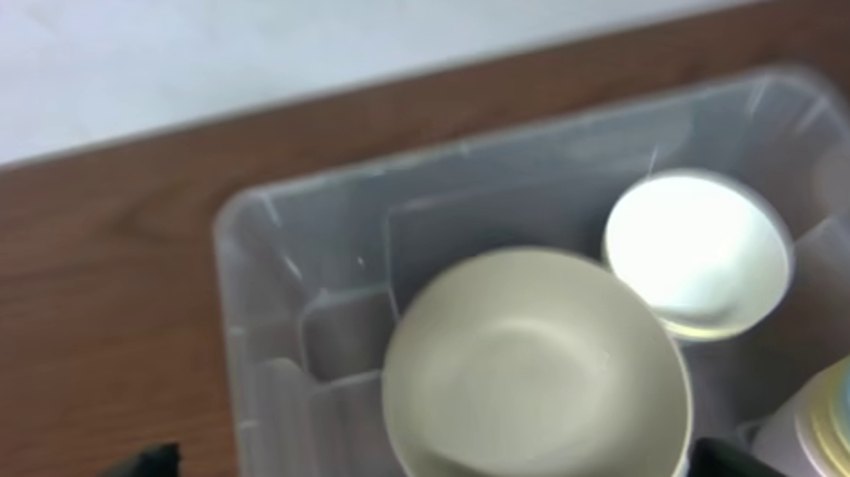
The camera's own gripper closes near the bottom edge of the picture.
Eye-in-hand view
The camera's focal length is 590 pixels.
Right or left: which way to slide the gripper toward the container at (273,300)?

Left.

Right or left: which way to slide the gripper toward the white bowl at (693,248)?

Right.

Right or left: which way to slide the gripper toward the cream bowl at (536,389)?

Right.

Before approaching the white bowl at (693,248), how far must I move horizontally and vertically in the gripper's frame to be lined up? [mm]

186 millimetres to the right; 94 millimetres down.

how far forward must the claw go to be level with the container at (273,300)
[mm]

259 millimetres.

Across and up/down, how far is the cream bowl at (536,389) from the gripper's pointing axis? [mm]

71 millimetres to the right; 159 millimetres down.

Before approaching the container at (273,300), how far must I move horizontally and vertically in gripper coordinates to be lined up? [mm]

96 millimetres to the left; 116 millimetres down.

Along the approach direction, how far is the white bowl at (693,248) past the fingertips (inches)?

11.6 inches.

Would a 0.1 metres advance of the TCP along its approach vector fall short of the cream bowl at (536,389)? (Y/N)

Y.

